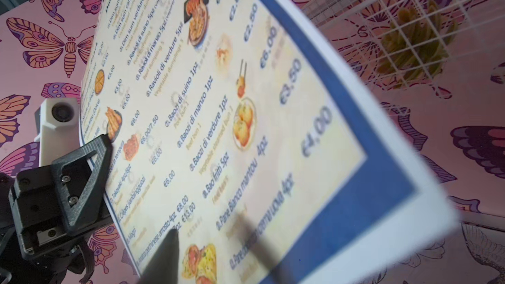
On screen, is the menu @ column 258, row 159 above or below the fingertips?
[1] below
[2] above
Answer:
[2]
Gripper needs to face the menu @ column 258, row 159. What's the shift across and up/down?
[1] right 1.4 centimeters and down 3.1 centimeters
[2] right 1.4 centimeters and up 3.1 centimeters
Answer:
[2]
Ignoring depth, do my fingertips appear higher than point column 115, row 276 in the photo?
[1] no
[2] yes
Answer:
[2]
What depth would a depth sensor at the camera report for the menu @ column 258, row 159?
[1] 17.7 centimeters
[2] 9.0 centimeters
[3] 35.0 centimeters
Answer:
[2]
